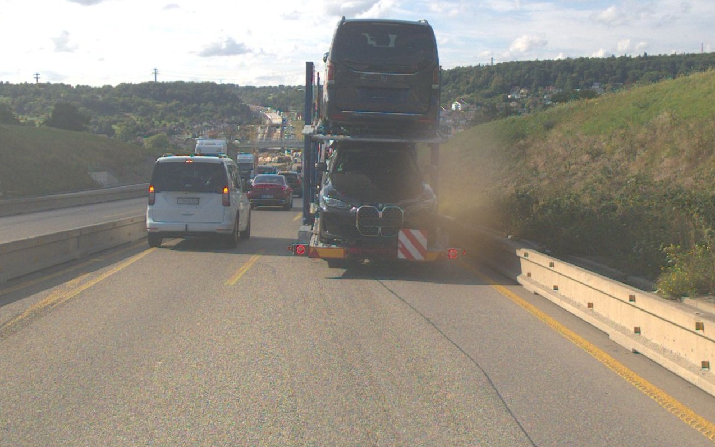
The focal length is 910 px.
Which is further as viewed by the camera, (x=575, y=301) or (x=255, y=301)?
(x=255, y=301)

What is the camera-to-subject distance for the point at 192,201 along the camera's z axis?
17681 millimetres

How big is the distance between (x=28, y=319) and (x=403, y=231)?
5451 mm

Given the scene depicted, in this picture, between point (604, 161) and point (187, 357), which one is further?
point (604, 161)

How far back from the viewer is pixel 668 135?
3380 centimetres

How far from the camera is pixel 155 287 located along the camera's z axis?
1210cm

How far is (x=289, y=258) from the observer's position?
1666 cm

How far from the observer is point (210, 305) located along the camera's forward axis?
10.6 m

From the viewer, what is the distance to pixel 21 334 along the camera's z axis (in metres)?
8.69

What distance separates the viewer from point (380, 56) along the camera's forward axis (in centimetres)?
1376

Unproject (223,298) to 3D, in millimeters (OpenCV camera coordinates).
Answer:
(-1629, 865, 11033)

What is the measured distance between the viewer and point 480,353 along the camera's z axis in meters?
7.86

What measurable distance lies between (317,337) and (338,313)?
4.89ft

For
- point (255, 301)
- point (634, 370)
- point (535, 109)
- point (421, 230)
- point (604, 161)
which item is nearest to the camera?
point (634, 370)

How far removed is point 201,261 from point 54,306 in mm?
5437

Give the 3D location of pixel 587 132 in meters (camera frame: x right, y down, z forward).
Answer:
(11.76, -4.44, 46.09)

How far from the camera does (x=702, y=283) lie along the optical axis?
11.6 meters

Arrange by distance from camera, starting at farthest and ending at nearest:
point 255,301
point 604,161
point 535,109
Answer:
point 535,109 → point 604,161 → point 255,301

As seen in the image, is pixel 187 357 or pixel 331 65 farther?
pixel 331 65

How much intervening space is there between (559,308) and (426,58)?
15.5 feet

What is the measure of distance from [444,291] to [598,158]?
27162 millimetres

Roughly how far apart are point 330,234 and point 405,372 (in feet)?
21.7

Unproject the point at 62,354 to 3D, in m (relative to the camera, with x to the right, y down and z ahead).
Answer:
(-2.43, 1.02, 7.54)
